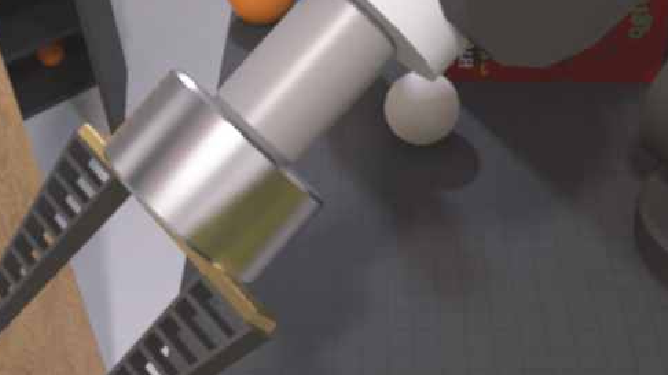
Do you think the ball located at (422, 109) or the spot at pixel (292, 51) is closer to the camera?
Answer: The spot at pixel (292, 51).
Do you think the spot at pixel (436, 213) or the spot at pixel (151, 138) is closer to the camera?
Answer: The spot at pixel (151, 138).
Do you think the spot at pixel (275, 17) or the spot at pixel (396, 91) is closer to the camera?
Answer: The spot at pixel (396, 91).
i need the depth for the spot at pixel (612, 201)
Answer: Approx. 75.1 cm.
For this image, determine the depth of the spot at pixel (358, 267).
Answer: Approx. 71.6 cm.
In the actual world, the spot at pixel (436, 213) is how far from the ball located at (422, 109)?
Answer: Approx. 8.1 cm.
